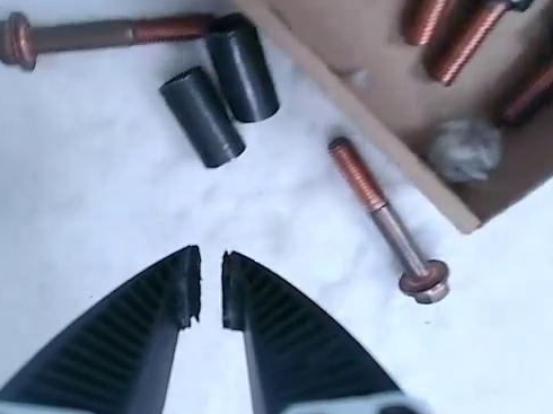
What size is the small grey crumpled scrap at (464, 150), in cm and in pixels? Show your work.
Real span ≈ 2.4 cm
Endpoints: (464, 117), (464, 182)
Span in the image = 182 − 117 = 65 px
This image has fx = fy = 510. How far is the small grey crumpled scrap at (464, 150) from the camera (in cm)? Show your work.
Depth = focal length × real span / span in the image = 510 × 2.4 / 65 = 18.8 cm
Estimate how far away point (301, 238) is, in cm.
21.3
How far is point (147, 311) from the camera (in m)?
0.109
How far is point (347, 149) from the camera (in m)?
0.193
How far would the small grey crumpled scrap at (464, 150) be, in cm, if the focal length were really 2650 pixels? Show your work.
Depth = focal length × real span / span in the image = 2650 × 2.4 / 65 = 97.8 cm
